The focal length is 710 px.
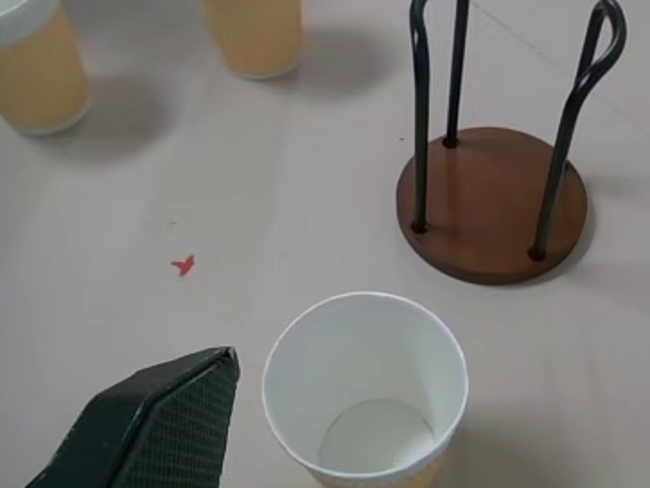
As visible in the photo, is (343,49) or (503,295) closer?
(503,295)

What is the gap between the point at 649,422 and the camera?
0.30 m

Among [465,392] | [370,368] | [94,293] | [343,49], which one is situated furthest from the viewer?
[343,49]

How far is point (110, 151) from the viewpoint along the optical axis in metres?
0.44

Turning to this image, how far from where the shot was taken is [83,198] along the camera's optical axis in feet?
1.37

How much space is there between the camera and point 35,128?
44.4cm

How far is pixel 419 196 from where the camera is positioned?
1.170 feet

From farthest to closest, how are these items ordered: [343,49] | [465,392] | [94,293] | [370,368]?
1. [343,49]
2. [94,293]
3. [370,368]
4. [465,392]

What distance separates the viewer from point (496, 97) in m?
0.43

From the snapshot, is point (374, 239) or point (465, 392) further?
point (374, 239)

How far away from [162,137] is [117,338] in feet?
0.44

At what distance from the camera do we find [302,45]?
468 millimetres

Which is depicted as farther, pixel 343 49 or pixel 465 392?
pixel 343 49

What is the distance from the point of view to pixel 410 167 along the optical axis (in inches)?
15.75

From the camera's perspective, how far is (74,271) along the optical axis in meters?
0.39

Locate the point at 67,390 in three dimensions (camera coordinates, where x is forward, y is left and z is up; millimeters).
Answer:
(349, 119, -69)

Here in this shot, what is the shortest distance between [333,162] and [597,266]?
0.16m

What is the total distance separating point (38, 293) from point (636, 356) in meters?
0.30

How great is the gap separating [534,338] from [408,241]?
0.274 feet

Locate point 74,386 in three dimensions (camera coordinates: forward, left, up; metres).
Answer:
(0.349, 0.116, -0.068)

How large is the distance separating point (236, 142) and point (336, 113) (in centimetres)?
6.2

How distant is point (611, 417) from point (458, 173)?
0.16m

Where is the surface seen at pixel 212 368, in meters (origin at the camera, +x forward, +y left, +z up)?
(0.095, 0.014, -0.016)
